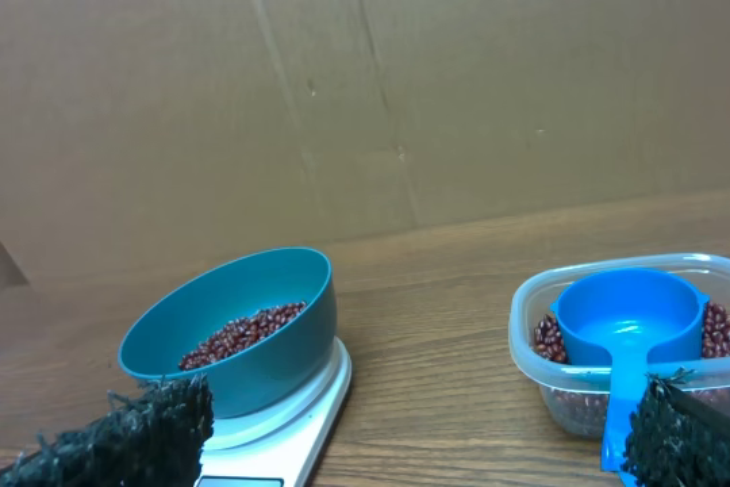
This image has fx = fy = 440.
Centering the claw on the scale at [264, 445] means moving it 117 millimeters to the left and 189 millimeters down.
The approach-axis offset between the TCP and the bowl at [279, 276] is 296 millimeters.
Compared with the fingertips, the bowl at [279, 276] sits off to the side by 145 millimeters to the left.
The along-axis distance from the fingertips to the scale works out to 148 millimeters.
From the lens, the blue scoop is about 294 millimeters away.
